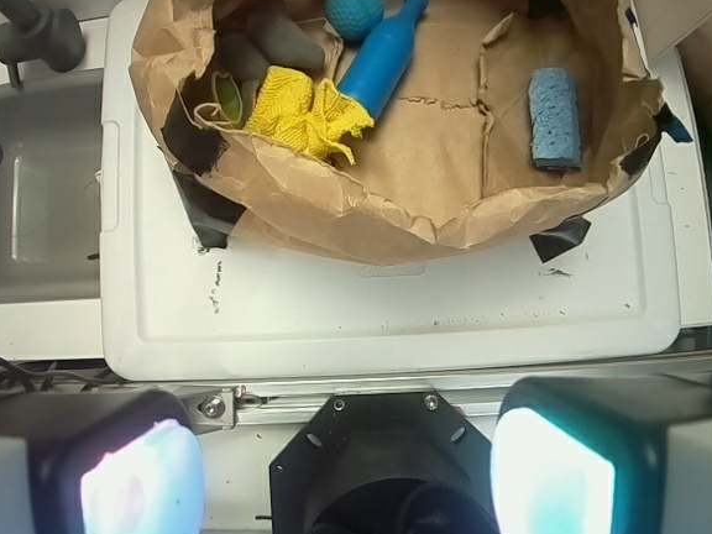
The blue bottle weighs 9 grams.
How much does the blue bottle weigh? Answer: 9 grams
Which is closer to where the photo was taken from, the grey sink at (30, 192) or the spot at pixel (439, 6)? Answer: The spot at pixel (439, 6).
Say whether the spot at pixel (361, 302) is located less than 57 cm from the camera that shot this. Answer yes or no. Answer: Yes.
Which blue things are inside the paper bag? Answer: a bottle, a textured ball and a sponge-like cylinder
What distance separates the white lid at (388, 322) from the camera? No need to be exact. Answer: About 28 cm.
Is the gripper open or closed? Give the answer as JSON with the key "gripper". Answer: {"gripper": "open"}
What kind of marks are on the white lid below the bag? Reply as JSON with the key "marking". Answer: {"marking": "small black scuffs"}
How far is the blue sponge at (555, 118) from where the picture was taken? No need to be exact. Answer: About 27 cm.
